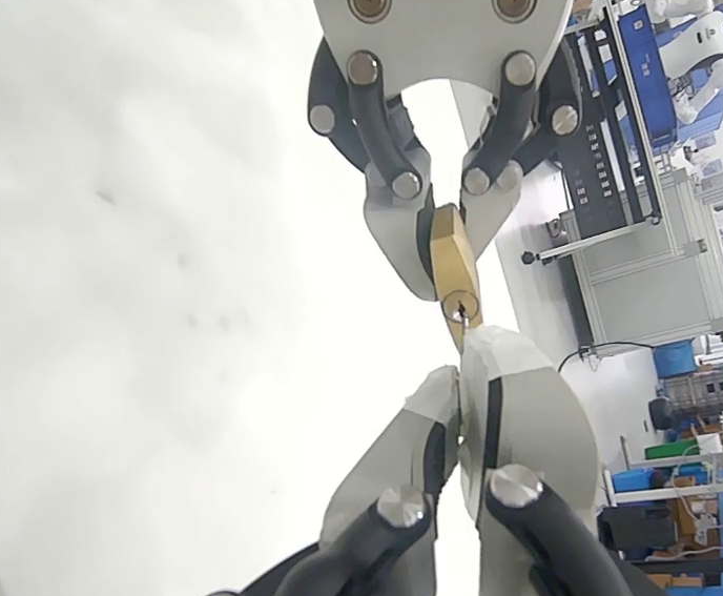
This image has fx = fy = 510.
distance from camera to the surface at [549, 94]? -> 15.1 cm
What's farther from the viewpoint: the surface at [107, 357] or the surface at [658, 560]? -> The surface at [658, 560]
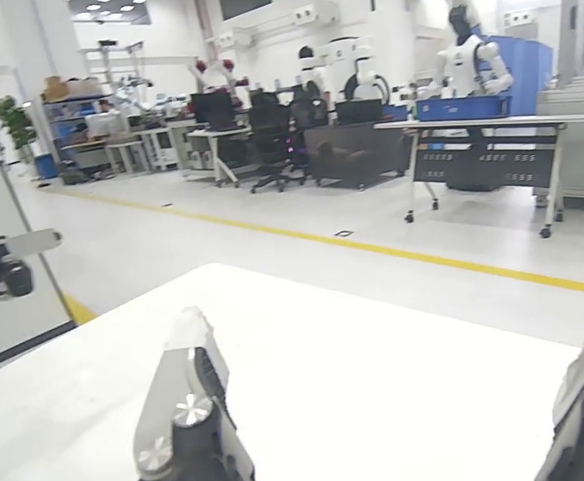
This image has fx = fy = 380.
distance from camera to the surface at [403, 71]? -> 600.1 cm
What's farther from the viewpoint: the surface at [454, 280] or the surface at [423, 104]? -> The surface at [423, 104]
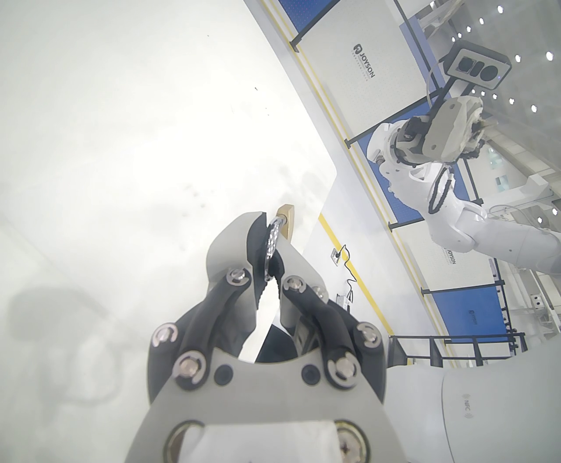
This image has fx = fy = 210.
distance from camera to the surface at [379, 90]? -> 239.1 cm
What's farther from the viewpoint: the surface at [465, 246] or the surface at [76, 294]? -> The surface at [465, 246]
